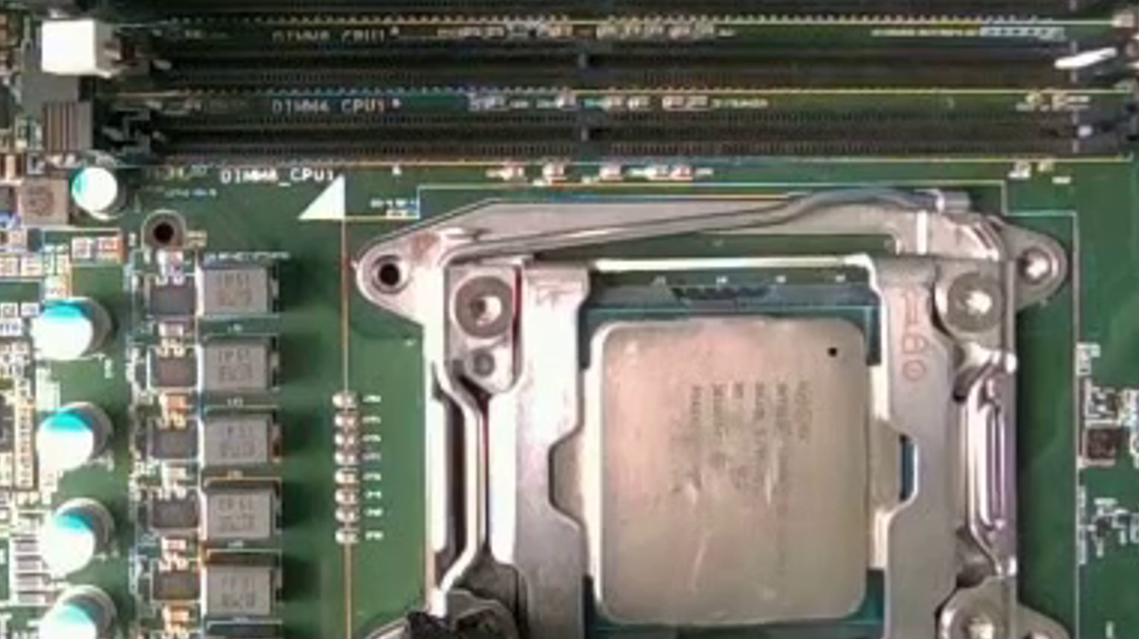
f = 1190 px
**Before the grasp: does the cpu fit within a 20 millimetres grip aperture? (yes/no)**
No

**What's the camera's distance to the cpu, in millimetres? Leave out the unit.**
167

